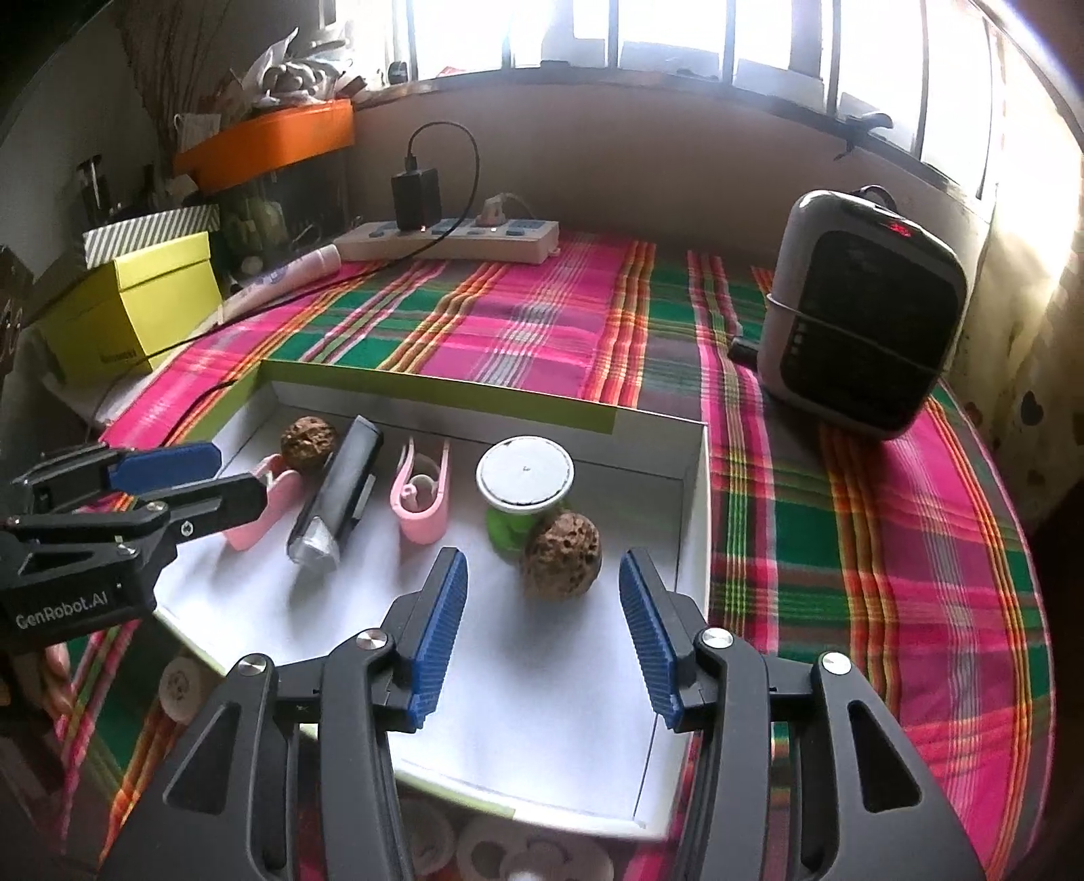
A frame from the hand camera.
Along the camera's viewing axis, the brown wrinkled walnut is 0.13 meters out.
To fit around the brown wrinkled walnut, the fingers should spread 0.03 meters.
